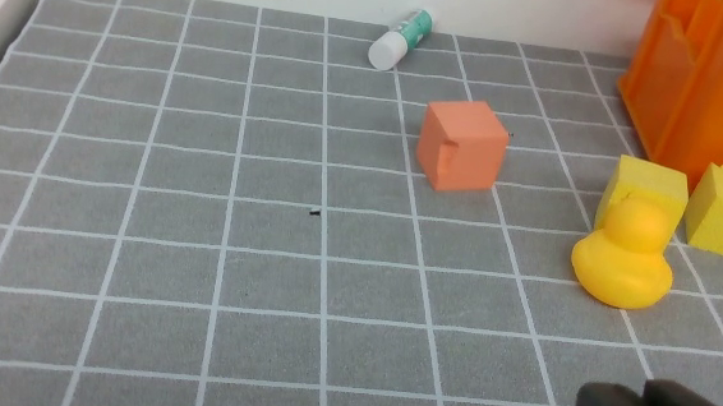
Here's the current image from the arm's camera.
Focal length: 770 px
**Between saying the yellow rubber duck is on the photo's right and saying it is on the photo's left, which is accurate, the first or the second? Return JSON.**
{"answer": "the first"}

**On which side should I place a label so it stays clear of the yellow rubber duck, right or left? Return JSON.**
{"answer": "left"}

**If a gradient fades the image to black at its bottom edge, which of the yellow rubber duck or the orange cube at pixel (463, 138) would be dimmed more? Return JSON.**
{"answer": "the yellow rubber duck"}

